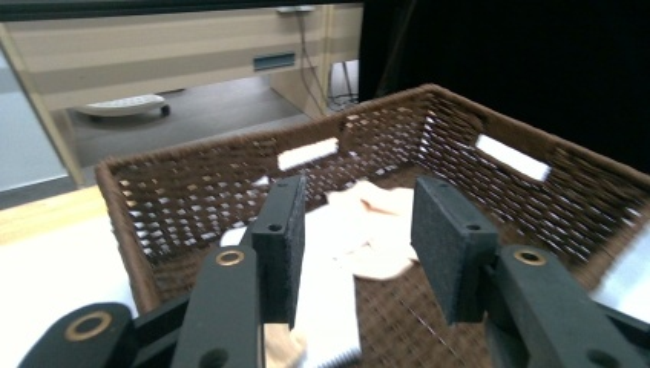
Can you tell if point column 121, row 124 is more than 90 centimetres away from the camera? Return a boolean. True
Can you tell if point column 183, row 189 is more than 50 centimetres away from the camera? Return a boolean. False
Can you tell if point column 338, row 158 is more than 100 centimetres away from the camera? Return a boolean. False
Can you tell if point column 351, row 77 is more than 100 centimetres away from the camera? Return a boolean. True
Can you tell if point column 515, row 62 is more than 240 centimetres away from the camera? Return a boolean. False
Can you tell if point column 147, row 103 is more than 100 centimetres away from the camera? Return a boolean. True
